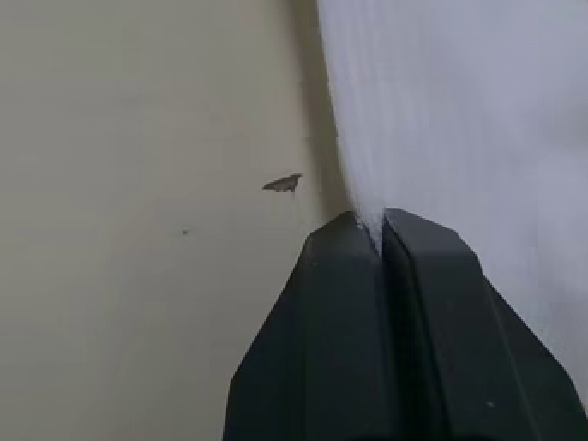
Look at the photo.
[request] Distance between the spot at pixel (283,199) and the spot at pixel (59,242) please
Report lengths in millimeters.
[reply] 34 mm
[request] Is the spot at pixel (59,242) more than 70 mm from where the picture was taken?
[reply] yes
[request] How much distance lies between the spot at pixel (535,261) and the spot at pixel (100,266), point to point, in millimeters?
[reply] 68 mm
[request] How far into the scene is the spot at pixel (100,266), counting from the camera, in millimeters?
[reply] 96 mm
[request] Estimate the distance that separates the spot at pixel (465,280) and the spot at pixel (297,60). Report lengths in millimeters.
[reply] 56 mm
